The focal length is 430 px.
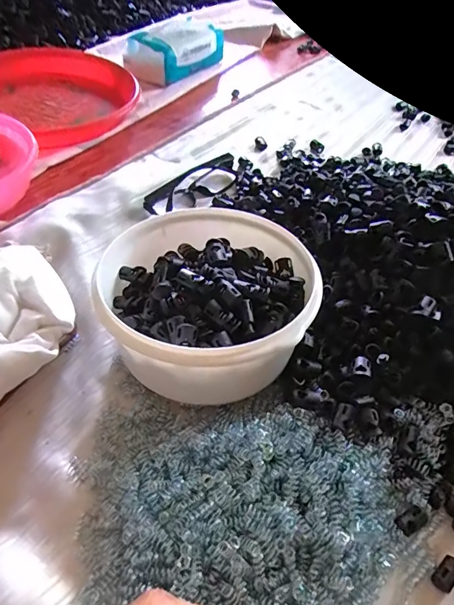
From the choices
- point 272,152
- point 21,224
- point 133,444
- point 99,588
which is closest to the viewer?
point 99,588

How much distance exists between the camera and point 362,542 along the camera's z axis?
0.863 feet

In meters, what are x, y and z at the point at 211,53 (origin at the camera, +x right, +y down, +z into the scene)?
(-0.026, -0.413, 0.715)

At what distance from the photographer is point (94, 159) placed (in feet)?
1.84

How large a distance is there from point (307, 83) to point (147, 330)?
24.23 inches

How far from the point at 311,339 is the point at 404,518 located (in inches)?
5.22

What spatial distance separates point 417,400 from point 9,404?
298mm

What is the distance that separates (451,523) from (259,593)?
5.52 inches

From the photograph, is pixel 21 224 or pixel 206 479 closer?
pixel 206 479

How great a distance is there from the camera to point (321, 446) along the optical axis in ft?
0.93

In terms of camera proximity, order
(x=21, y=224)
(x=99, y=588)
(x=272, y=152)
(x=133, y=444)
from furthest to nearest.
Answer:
(x=272, y=152), (x=21, y=224), (x=133, y=444), (x=99, y=588)

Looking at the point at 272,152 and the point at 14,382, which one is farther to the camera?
the point at 272,152

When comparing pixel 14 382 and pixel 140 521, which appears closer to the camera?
pixel 140 521

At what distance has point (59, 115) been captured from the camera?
57.7 cm

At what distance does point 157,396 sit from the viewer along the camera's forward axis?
0.33m

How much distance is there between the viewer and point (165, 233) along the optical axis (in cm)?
36.6

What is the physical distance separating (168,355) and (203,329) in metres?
0.03

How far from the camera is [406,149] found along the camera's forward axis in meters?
0.61

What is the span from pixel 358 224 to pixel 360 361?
0.13 metres

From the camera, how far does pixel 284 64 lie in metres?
0.79

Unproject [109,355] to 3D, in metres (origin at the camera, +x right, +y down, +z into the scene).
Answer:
(-0.096, 0.043, 0.351)

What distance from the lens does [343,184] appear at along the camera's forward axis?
419 mm

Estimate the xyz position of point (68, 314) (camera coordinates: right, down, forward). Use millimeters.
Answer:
(-128, 9, 349)
